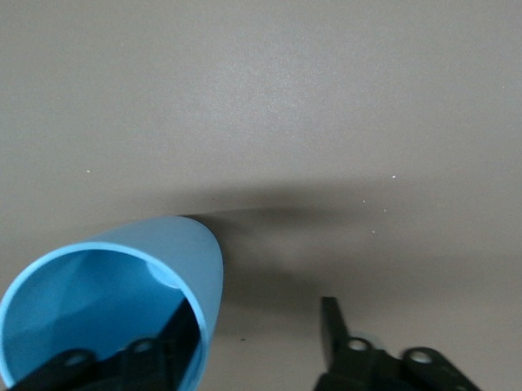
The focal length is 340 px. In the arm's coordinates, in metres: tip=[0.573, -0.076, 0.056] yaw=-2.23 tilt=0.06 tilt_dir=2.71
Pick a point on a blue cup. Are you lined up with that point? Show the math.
Blue cup: pixel (105, 291)
Going straight down, the gripper lands at: (264, 266)
Offset right in the image ≈ -0.086 m
Offset up in the image ≈ 0.003 m
Image right, in the arm's axes = (cos(yaw), sin(yaw)) = (cos(-2.23), sin(-2.23)) = (-0.612, -0.790)
Image up, in the arm's axes = (-sin(yaw), cos(yaw)) = (0.790, -0.612)
Move = offset right * image right + offset up * image up = -0.086 * (-0.612, -0.790) + 0.003 * (0.790, -0.612) = (0.055, 0.066) m
New position = tip + move = (0.573, -0.076) + (0.055, 0.066) = (0.628, -0.010) m
Distance to move = sqrt(0.055^2 + 0.066^2) = 0.086 m
Lined up (within 0.02 m)? 0.086 >= 0.02, so no
